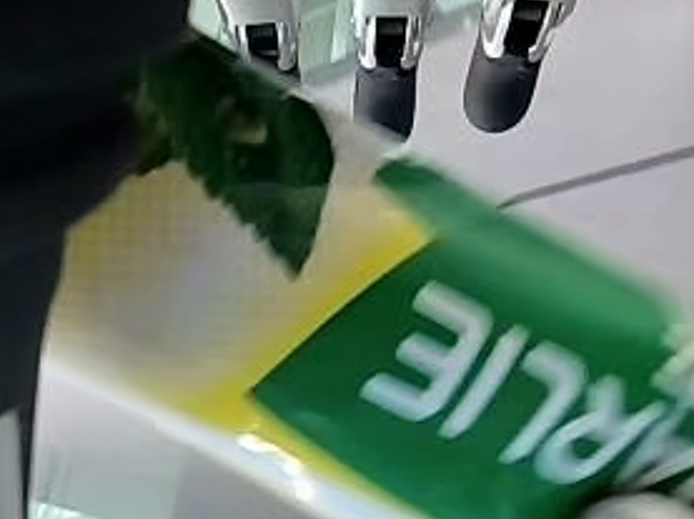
Measured from the camera, the point at 341,399 is 0.129 metres away.
Measured from the camera, the point at 26,339 is 0.078 metres away.
Measured from the camera, the point at 477,517 is 0.142 metres away.
Measured from the camera, the point at 13,435 is 0.083 metres away.
Measured from the camera, the point at 259,136 is 0.130 metres away.
